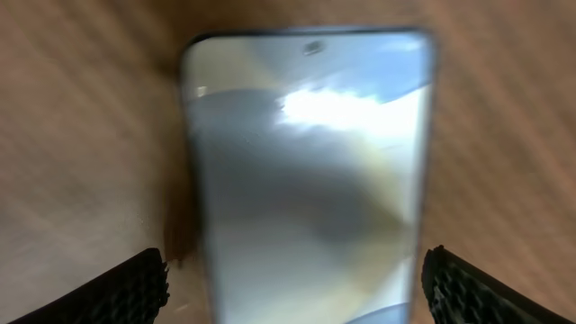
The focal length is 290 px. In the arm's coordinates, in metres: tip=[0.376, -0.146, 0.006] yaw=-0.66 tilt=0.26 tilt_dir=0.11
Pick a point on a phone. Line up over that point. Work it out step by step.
Phone: at (307, 98)
Where the gripper would land: (279, 244)
Gap right in the picture ≈ 0.010 m
Gap up in the picture ≈ 0.053 m
Picture right, in the arm's axes = (cos(yaw), sin(yaw)) = (cos(-0.66), sin(-0.66)) = (0.790, -0.613)
Picture up, in the arm's axes = (-sin(yaw), cos(yaw)) = (0.613, 0.790)
Move = gap right × picture right + gap up × picture up = 0.010 × (0.790, -0.613) + 0.053 × (0.613, 0.790) = (0.040, 0.036) m
Goal = tip + move = (0.376, -0.146) + (0.040, 0.036) = (0.416, -0.110) m
Distance to move = √(0.040² + 0.036²) = 0.054 m
Lined up already (within 0.02 m)? 0.054 ≥ 0.02, so no
